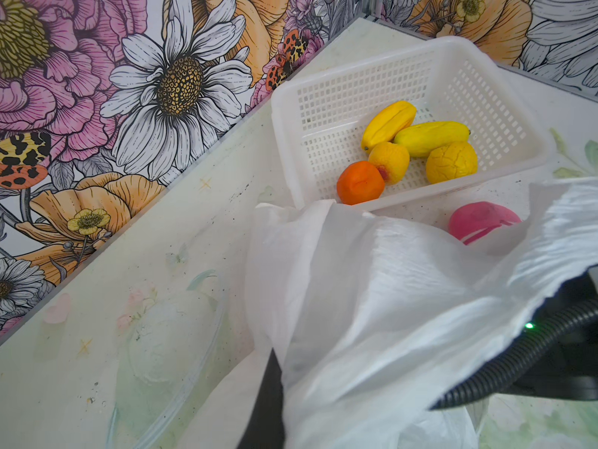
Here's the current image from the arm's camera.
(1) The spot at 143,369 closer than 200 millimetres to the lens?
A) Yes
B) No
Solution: B
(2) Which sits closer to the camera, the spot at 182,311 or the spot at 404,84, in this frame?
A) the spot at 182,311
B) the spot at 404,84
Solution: A
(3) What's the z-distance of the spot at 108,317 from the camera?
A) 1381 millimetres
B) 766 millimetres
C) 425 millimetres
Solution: C
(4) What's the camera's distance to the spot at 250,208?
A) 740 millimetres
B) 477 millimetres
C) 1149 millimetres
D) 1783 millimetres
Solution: B
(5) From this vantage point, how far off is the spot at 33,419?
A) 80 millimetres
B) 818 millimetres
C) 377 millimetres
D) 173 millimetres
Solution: C
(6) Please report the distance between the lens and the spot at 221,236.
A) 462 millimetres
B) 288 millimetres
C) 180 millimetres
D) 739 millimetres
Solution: A
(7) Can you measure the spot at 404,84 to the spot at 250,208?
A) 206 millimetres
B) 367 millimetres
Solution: B
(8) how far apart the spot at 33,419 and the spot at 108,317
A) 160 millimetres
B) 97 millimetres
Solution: A
